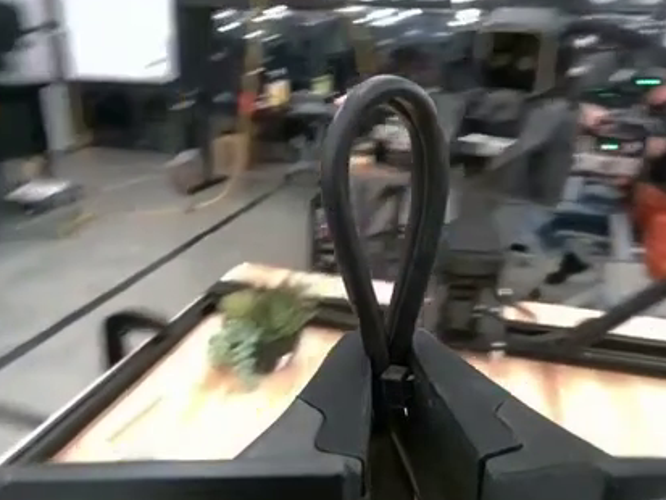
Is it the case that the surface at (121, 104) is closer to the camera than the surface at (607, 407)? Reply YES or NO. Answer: NO
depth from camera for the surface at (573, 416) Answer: 0.57 m
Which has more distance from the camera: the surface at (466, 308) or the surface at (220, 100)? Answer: the surface at (220, 100)
